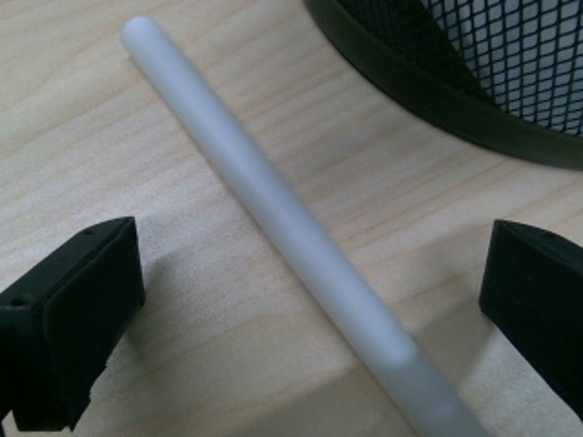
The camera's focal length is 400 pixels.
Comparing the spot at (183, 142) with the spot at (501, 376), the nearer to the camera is the spot at (501, 376).
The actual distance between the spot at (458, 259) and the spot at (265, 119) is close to 0.071 m.
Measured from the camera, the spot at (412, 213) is 0.118 m away.
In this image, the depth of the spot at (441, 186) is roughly 0.122 m.
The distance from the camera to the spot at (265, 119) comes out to 0.124 m.
